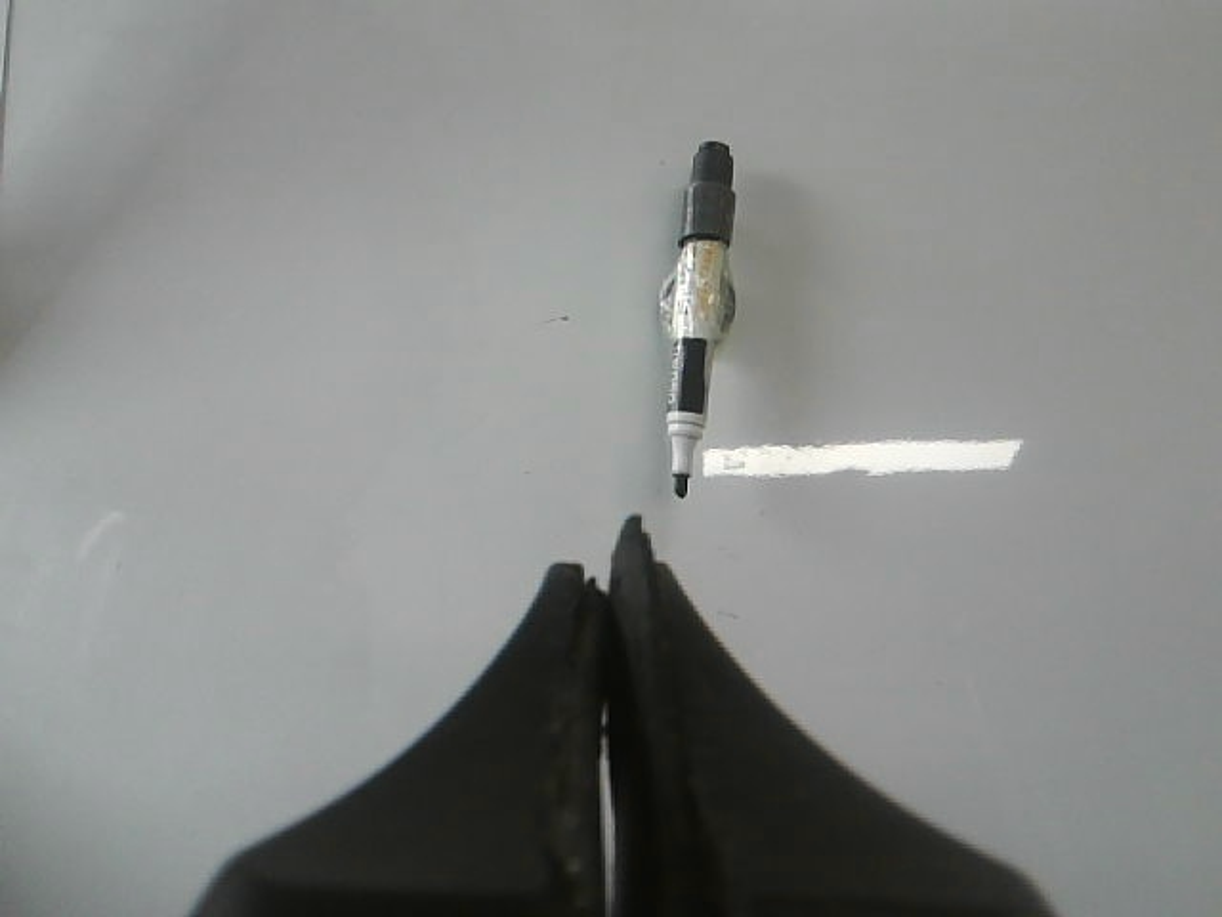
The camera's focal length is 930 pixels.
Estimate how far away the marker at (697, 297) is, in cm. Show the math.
True span ≈ 11.3 cm
Opposite edges: (695, 152), (700, 440)
Span in pixels = √((700 - 695)² + (440 - 152)²) = 288 px
Depth = focal length · true span / span in pixels = 930 · 11.3 / 288 = 36.5 cm
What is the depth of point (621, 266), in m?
0.375
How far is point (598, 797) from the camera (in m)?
0.082
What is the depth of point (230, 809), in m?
0.350
